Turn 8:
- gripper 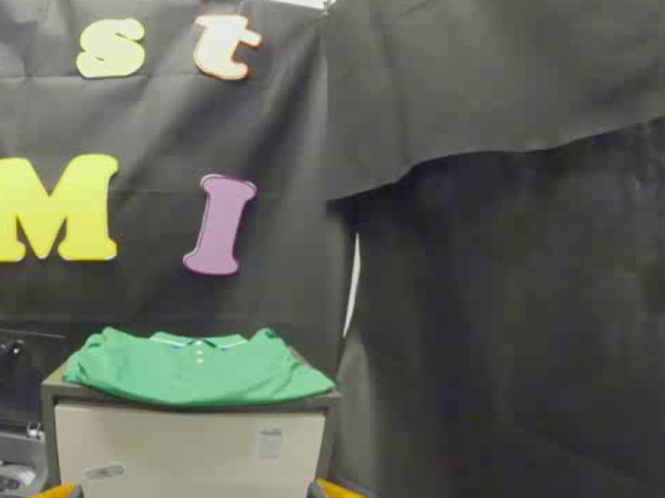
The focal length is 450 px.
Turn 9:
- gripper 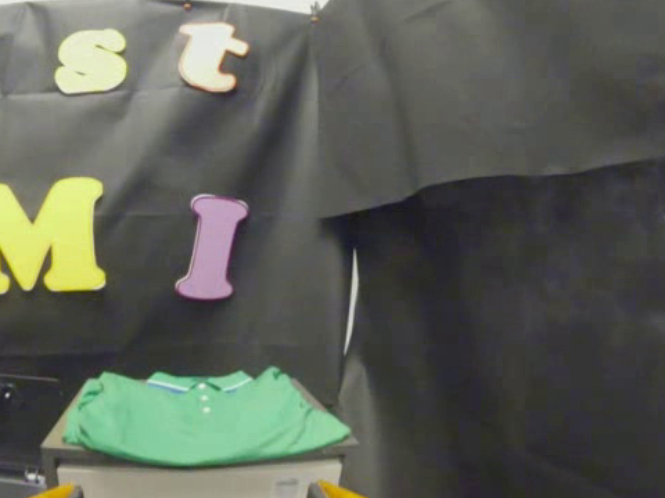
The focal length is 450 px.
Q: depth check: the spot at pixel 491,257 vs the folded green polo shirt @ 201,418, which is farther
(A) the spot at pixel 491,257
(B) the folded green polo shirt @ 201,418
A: A
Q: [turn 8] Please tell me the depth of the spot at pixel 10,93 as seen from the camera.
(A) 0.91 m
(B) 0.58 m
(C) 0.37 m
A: A
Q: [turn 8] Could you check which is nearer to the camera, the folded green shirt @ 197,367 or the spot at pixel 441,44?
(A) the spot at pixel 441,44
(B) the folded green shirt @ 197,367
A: B
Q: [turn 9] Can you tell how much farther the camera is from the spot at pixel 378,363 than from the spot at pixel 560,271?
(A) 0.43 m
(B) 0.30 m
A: A
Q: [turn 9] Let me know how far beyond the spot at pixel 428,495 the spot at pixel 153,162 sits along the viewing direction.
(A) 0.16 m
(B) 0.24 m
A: B
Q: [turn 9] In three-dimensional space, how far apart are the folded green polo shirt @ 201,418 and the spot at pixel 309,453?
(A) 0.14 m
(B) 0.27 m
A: A
